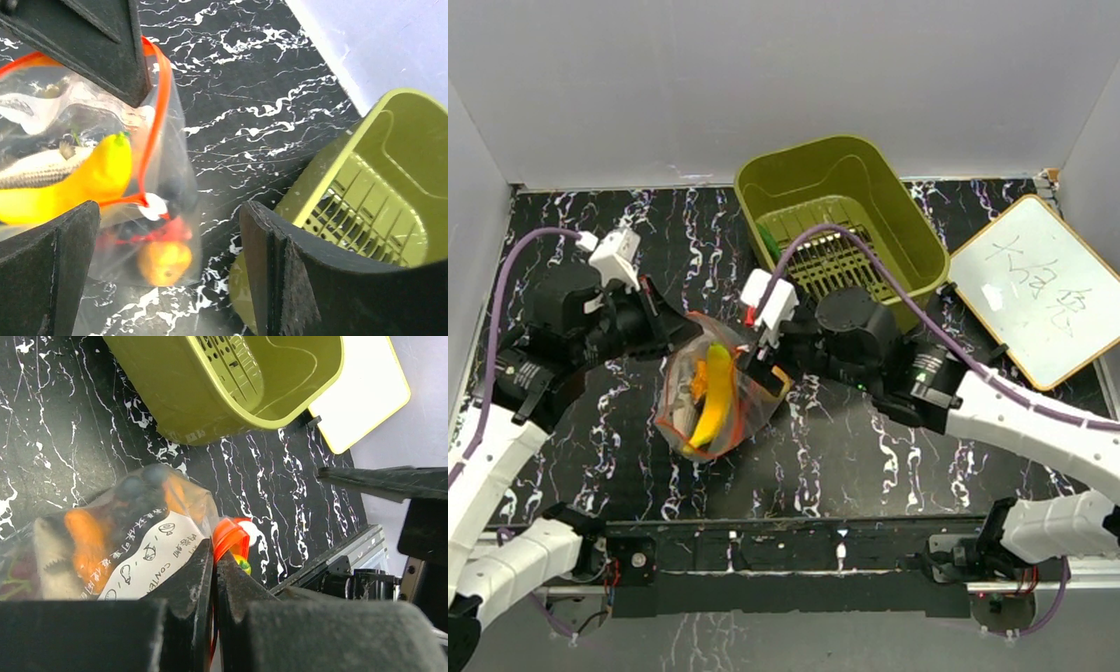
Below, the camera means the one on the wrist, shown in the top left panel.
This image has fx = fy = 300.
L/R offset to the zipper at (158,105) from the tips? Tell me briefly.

Estimate: 0.6 cm to the left.

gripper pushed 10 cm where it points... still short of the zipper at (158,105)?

Nope.

